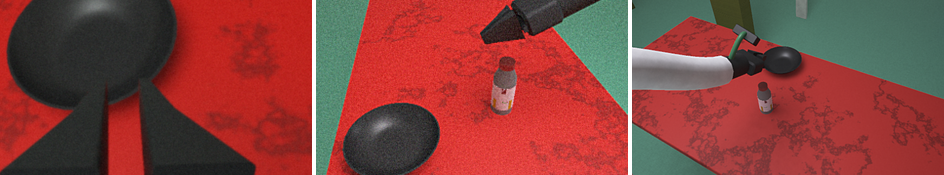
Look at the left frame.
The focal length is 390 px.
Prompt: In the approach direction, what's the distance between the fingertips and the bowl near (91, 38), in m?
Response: About 0.240 m, forward only.

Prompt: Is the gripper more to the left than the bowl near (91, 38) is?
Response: No.

